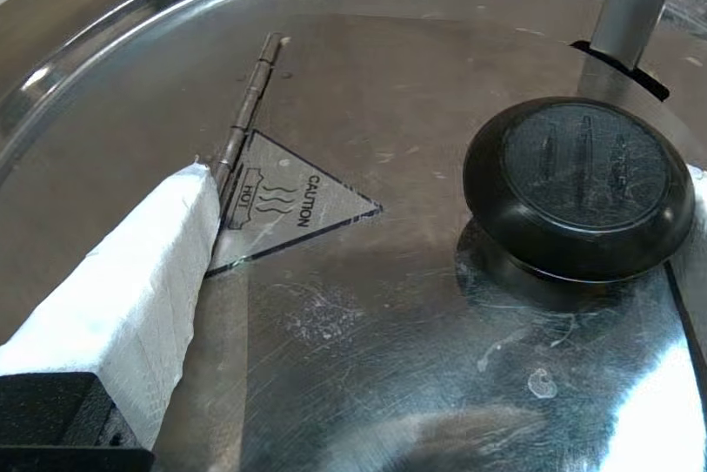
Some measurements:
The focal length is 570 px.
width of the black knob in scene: 1.8 inches
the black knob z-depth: 4.2 inches
